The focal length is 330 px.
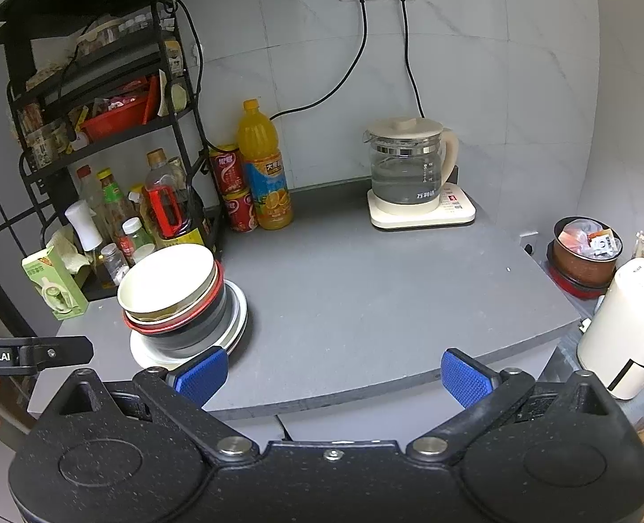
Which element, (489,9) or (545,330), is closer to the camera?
(545,330)

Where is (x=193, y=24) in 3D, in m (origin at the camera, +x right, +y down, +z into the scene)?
(-0.280, -0.510, 0.536)

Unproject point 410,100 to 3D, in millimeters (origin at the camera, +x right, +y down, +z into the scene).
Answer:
(211, -389, 705)

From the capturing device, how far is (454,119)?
74.1 cm

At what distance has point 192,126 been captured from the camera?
2.191 feet

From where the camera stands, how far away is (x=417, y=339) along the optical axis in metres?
0.46

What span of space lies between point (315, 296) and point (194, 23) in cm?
63.1

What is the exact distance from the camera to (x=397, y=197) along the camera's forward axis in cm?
65.5

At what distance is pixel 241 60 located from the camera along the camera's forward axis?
1.995 feet

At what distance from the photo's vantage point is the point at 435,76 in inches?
26.51

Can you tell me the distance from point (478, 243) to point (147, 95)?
70.3 centimetres

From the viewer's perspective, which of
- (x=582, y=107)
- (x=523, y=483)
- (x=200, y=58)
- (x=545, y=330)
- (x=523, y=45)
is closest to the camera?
(x=523, y=483)

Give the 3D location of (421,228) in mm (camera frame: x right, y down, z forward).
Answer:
(210, -71, 674)

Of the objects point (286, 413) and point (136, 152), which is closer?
point (286, 413)

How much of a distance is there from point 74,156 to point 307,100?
0.52m

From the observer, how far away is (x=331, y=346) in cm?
47.0

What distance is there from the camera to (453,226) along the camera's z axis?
664 mm

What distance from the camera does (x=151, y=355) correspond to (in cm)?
43.6

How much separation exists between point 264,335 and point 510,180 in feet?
2.73

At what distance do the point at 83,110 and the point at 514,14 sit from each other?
1060mm

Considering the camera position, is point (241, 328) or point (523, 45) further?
point (523, 45)

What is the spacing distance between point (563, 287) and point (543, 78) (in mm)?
618

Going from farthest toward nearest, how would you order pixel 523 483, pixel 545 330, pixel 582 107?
pixel 582 107 → pixel 545 330 → pixel 523 483
